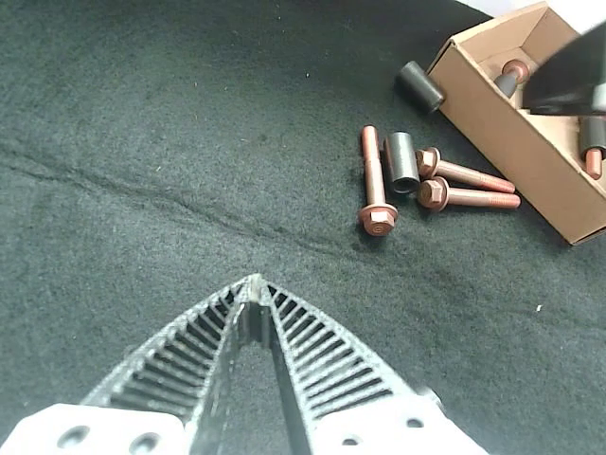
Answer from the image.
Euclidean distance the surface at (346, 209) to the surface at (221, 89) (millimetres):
100
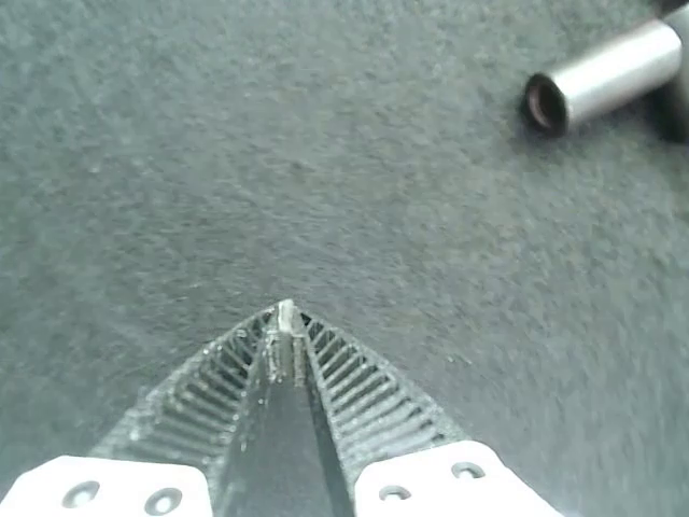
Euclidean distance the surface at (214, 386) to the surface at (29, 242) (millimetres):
71
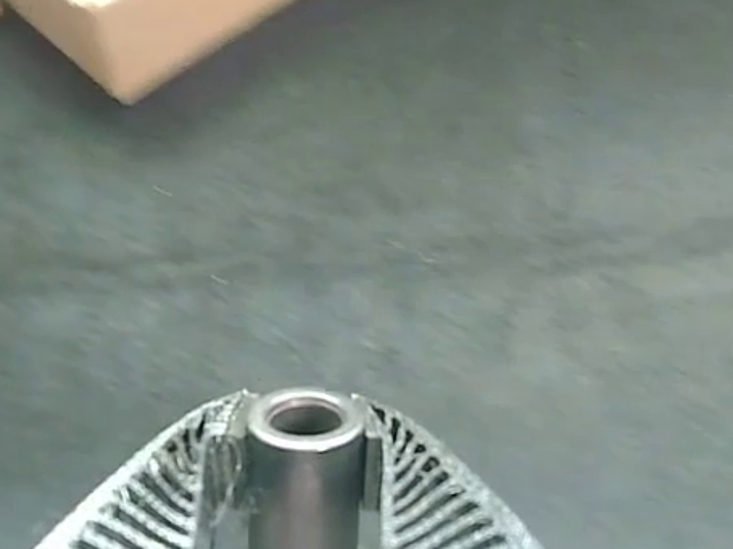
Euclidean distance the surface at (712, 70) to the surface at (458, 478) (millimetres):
227
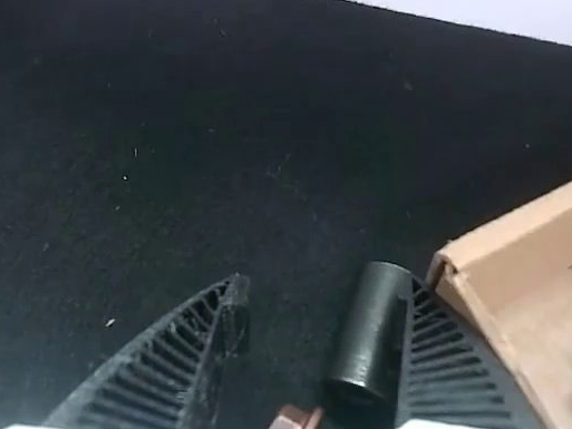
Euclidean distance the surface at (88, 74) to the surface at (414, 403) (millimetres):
176
